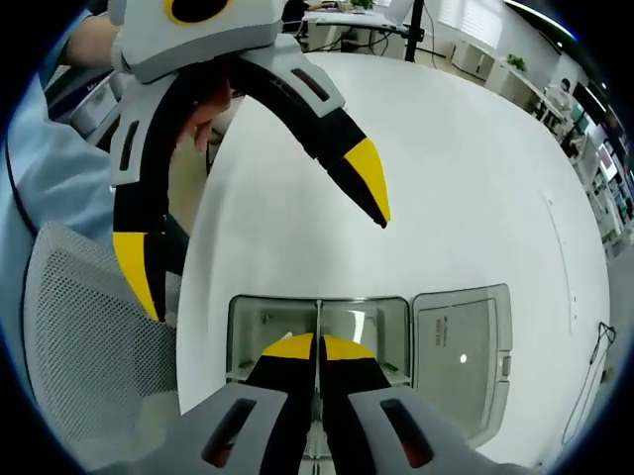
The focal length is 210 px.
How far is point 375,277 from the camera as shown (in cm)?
17.3

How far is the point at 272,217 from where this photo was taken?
0.650ft

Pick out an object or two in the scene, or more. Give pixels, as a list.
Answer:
- thin clear divider (318,315)

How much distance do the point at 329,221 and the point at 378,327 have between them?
4.11 inches

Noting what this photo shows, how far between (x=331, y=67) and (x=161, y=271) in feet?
1.61

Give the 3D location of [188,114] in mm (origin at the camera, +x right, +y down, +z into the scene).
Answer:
(-77, -76, 90)

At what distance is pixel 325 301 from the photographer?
12.4cm

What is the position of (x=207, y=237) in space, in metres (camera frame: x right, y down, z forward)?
(-0.112, -0.004, 0.192)

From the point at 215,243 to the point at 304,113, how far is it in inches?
5.98

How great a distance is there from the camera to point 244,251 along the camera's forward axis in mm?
185

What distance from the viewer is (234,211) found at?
202mm

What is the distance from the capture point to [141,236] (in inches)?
2.83

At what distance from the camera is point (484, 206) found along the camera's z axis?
0.657 ft

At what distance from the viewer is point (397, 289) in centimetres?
16.8

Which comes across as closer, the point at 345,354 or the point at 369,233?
the point at 345,354

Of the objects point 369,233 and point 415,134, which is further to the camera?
point 415,134

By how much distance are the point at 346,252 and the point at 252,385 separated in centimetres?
14.0
